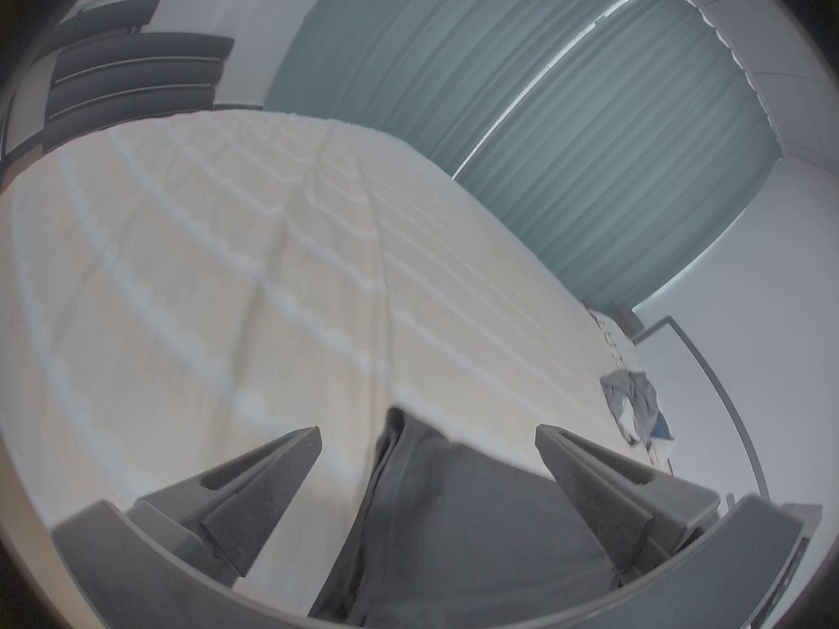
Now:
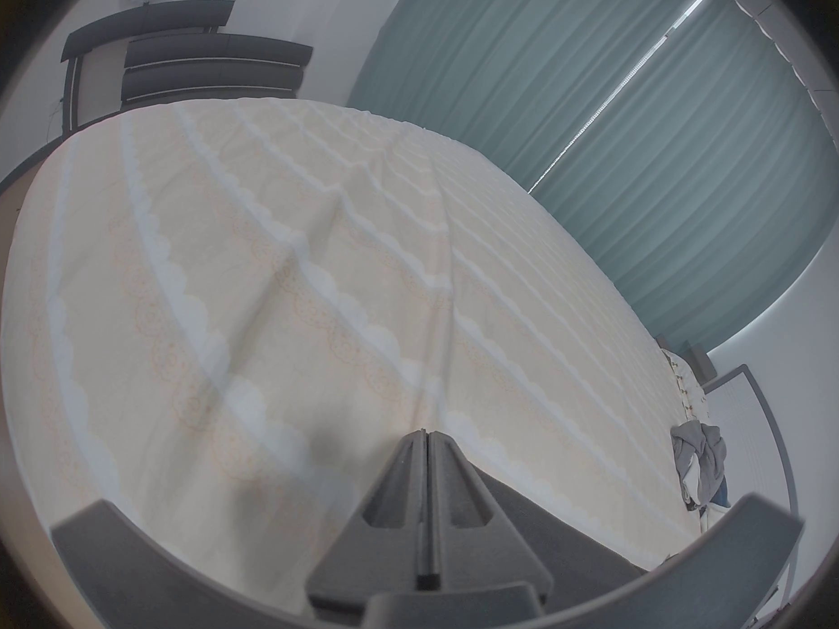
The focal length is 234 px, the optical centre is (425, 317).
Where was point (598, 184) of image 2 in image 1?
[520, 165]
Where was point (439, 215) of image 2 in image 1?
[370, 222]
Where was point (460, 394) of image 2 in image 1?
[403, 370]
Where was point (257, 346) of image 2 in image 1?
[249, 361]
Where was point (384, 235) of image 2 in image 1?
[325, 250]
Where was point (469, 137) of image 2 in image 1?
[395, 124]
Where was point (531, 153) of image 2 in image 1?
[456, 138]
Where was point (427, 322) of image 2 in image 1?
[371, 320]
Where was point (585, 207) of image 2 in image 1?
[509, 187]
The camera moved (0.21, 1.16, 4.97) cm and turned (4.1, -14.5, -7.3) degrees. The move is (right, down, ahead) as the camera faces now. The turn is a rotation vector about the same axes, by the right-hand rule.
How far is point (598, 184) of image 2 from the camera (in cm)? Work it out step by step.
In image 1: (520, 165)
Lens distortion: too large to triangulate
Depth by eye: about 102.2 cm
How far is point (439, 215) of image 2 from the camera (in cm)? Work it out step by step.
In image 1: (370, 222)
Lens distortion: small
Without the rotation = (370, 222) rotated by (-4.1, 14.5, 7.3) degrees = (442, 240)
Shift in y = 240 - 215 = 25 px
Pixels from centre = 240 - 317 = -77 px
Depth = (focal length * move down - pixels from centre * move ahead) / shift = (234 * 1.16 - (-77) * 4.97) / 25 = (271.44 - (-382.69)) / 25 = 654.13 / 25 = 26.2 cm
